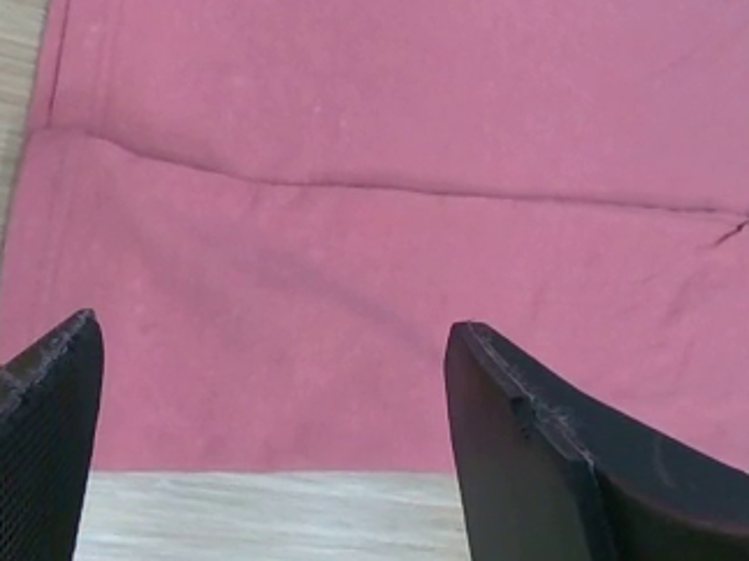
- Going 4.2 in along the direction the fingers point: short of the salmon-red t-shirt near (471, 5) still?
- yes
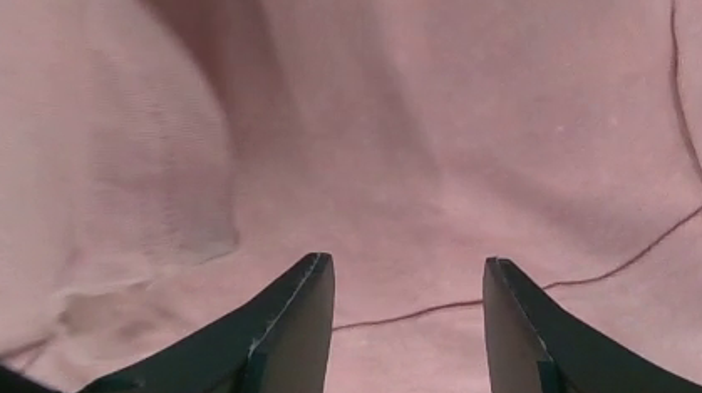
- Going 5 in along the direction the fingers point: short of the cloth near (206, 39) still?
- no
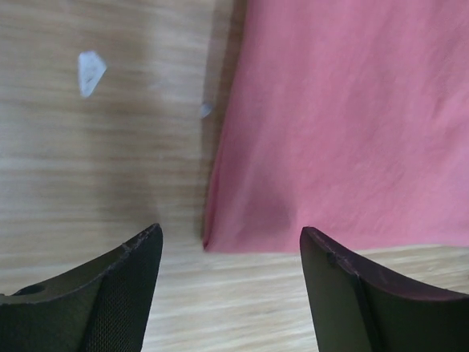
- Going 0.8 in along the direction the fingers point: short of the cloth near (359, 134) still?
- yes
